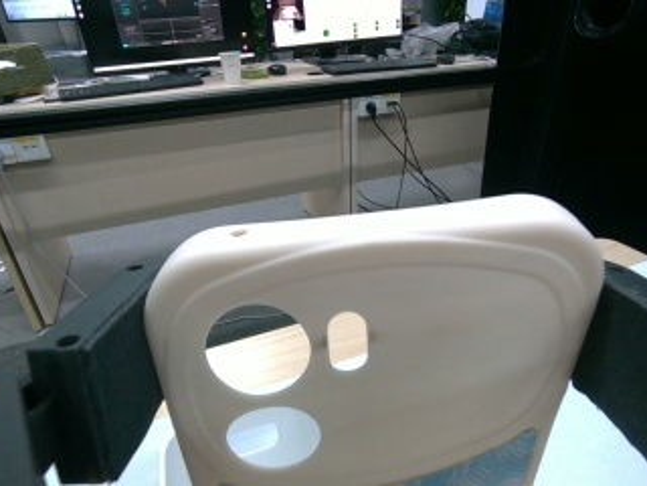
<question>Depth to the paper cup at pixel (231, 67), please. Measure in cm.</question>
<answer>about 148.5cm</answer>
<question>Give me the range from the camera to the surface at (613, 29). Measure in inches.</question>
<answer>about 42.7in</answer>
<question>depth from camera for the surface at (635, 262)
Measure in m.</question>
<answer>about 0.587m</answer>
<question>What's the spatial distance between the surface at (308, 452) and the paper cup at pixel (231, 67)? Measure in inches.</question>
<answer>about 61.6in</answer>
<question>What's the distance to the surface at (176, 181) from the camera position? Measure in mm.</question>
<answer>about 1570mm</answer>
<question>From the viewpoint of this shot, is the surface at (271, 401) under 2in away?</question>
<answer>no</answer>
